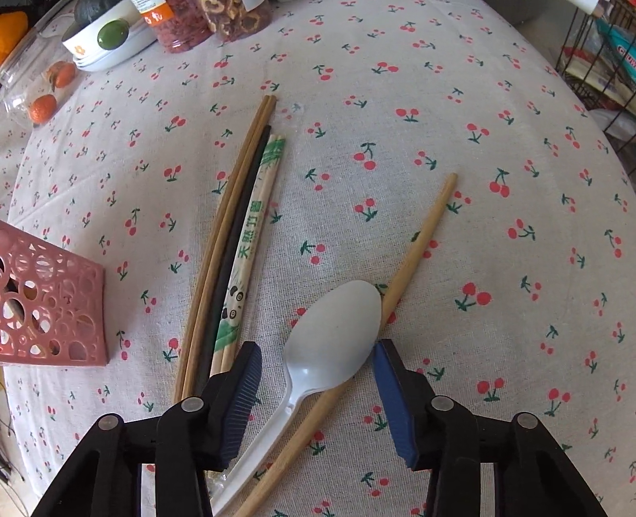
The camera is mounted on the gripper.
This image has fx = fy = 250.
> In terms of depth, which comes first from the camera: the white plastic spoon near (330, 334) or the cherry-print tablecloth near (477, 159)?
the white plastic spoon
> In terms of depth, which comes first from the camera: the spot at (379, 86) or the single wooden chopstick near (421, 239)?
the single wooden chopstick near (421, 239)
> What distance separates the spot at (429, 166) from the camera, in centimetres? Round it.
~14 cm
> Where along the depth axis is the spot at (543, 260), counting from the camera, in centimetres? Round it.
~12 cm
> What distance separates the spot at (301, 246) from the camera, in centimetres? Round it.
~14 cm
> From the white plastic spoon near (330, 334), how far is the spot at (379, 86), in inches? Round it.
~6 in
